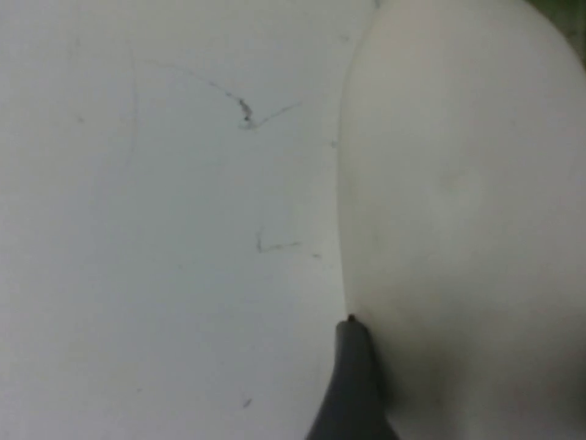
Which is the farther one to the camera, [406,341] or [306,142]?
[306,142]

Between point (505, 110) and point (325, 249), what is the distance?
0.180ft

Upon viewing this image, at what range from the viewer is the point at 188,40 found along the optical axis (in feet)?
0.389

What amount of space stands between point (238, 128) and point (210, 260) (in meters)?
0.031

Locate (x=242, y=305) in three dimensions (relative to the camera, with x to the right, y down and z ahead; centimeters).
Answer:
(-1.2, 2.1, 13.5)

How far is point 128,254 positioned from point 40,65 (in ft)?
0.140

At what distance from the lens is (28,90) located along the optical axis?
11.0cm

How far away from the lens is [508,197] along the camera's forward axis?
0.333 feet

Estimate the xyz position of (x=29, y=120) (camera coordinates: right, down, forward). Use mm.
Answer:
(-53, -20, 111)

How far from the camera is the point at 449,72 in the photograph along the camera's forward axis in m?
0.104

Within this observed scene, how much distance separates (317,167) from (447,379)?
5.6 cm

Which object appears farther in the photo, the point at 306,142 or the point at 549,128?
the point at 306,142

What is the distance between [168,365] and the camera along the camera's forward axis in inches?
5.18

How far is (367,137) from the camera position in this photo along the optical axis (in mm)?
112

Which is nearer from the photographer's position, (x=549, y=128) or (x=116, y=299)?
(x=549, y=128)

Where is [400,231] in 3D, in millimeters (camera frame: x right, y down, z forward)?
(21, 2, 108)

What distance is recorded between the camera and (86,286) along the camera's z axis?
0.398 ft

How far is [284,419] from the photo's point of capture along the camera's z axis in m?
0.145

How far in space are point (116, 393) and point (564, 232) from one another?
0.102 metres

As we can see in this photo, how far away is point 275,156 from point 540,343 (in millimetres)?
68

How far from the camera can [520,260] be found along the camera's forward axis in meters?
0.101
